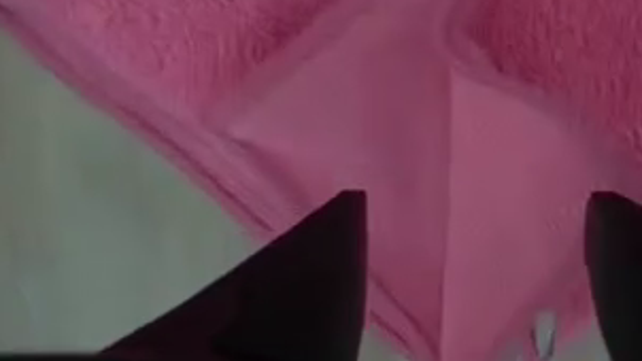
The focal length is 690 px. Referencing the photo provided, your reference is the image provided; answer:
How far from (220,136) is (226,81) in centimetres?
1.6

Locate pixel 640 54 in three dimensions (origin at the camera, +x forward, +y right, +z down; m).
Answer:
(0.149, 0.074, -0.029)

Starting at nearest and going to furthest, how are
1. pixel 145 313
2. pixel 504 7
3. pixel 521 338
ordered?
pixel 504 7, pixel 521 338, pixel 145 313

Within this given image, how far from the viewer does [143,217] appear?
7.40 inches

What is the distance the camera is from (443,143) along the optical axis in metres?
0.159

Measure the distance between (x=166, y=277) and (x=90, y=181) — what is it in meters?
0.032

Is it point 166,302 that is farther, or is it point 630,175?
point 166,302

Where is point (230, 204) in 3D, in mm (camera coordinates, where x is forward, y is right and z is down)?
(180, -22, 6)

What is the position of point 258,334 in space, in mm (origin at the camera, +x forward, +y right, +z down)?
(65, -5, 14)

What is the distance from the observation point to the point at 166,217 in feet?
0.613

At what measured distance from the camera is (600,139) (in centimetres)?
15.5

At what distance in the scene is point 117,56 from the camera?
17.0 cm

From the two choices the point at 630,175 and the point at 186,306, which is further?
the point at 630,175

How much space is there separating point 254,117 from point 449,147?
4.7 centimetres

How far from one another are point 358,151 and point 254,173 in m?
0.027

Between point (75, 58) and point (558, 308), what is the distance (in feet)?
0.436

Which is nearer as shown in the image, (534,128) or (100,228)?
(534,128)

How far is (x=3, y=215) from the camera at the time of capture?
19.4 cm

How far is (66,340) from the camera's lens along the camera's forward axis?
0.206 meters

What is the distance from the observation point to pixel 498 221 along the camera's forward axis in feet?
0.531

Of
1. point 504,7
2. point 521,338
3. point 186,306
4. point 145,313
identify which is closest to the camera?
point 186,306

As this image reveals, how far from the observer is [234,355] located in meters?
0.061

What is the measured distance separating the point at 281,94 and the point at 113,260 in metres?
0.067
